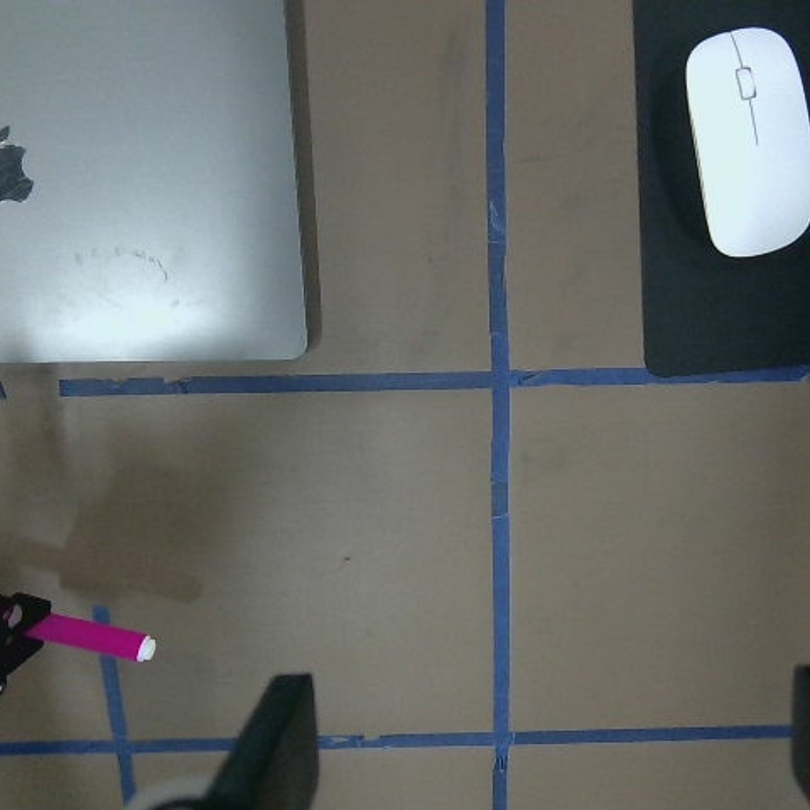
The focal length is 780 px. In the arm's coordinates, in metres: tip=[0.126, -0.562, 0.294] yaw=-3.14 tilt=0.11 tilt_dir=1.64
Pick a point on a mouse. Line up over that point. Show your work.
Mouse: pixel (745, 80)
Spot straight below the gripper: (509, 404)
Gap right in the picture ≈ 0.118 m
Gap up in the picture ≈ 0.169 m
Picture right, in the arm's axes = (cos(yaw), sin(yaw)) = (cos(-3.14), sin(-3.14)) = (-1.000, -0.002)
Picture up, in the arm's axes = (-sin(yaw), cos(yaw)) = (0.002, -1.000)
Move = gap right * picture right + gap up * picture up = 0.118 * (-1.000, -0.002) + 0.169 * (0.002, -1.000) = (-0.118, -0.169) m
Target = tip + move = (0.126, -0.562) + (-0.118, -0.169) = (0.008, -0.731) m
Length of the move = sqrt((-0.118)^2 + (-0.169)^2) = 0.206 m
Already lined up (within 0.02 m)? 0.206 >= 0.02, so no
